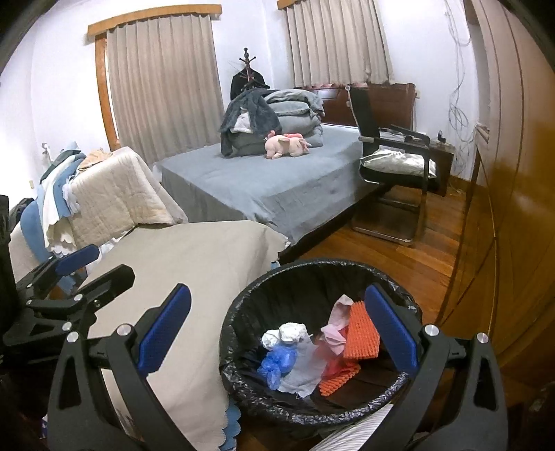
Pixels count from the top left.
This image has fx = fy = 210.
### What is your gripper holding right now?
Nothing.

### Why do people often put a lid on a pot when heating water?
A lid keeps the heat in, so the water boils faster.

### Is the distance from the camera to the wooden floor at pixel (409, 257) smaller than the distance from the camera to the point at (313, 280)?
No.

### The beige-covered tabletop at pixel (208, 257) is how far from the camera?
522mm.

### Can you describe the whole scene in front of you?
You are in a bedroom with a bed, a black chair, closed curtains and a wooden floor. In front of you is a round bin with a black liner and some crumpled items inside, next to a surface covered in beige cloth. Folded bedding and a pink plush toy sit on the bed.

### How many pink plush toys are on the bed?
One.

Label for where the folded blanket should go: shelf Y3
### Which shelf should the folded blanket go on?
Shelf Y3.

